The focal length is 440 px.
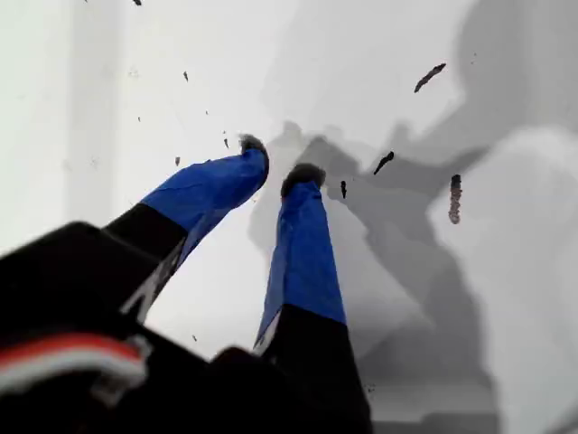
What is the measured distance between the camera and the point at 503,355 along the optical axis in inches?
6.34

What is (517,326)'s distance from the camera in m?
0.156

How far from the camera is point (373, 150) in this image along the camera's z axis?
6.25 inches

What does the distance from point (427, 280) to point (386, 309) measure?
0.022m

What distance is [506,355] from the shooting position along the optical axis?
16.1 cm

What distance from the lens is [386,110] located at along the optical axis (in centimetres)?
15.2

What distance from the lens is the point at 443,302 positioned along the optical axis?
0.165 m

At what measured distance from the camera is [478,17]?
0.439 ft

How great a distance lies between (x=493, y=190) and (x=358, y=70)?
0.060 meters

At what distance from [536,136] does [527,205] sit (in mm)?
22

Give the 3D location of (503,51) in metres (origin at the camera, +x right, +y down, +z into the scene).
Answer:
(0.065, -0.049, 0.133)

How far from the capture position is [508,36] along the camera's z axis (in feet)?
0.431

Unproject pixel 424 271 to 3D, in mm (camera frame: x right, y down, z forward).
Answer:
(51, 20, 165)

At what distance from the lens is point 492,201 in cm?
14.7

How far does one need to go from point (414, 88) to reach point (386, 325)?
92 millimetres

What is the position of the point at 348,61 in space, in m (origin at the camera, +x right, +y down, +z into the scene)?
(0.021, -0.054, 0.153)

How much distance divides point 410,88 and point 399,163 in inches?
1.00

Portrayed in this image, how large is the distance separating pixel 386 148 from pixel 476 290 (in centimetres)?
6.0

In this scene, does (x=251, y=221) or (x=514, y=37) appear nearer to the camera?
(x=514, y=37)
